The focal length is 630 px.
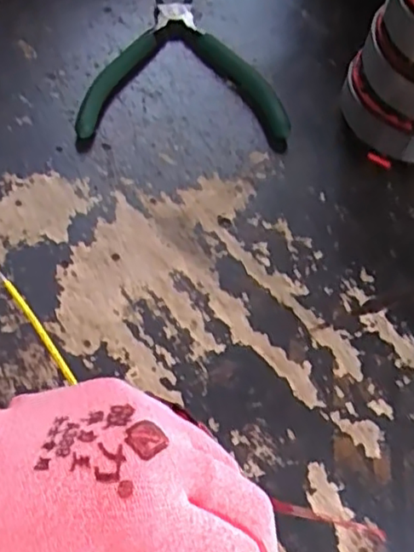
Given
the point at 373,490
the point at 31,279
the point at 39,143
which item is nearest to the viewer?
the point at 373,490

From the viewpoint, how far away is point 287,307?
0.34 metres

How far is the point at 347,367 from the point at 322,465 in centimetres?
5.3

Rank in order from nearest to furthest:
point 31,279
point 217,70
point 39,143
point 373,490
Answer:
point 373,490, point 31,279, point 39,143, point 217,70

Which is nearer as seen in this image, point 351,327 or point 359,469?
point 359,469

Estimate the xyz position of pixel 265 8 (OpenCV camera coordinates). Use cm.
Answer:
(4.3, -19.7, 46.7)

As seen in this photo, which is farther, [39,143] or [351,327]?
[39,143]

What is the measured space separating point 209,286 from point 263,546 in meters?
0.15

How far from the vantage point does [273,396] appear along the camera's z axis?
1.028 feet

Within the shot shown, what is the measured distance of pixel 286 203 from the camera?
1.239 feet

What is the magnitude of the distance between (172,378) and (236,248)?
88 mm

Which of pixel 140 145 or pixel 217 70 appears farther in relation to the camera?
pixel 217 70

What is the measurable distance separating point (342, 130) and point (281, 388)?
0.610ft

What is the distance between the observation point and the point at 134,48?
0.42 meters

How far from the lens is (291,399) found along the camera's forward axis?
31.4 cm

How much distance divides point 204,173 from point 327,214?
7.7 centimetres

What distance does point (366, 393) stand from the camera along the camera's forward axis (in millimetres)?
319

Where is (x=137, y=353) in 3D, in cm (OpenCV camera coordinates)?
(-3.5, 3.9, 31.8)

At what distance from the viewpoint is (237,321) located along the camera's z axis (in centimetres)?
33.4

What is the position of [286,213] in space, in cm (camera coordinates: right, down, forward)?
(4.6, -3.7, 37.4)

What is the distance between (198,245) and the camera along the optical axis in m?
0.36

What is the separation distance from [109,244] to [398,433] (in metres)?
0.18

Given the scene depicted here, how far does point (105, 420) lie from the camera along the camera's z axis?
0.698 feet
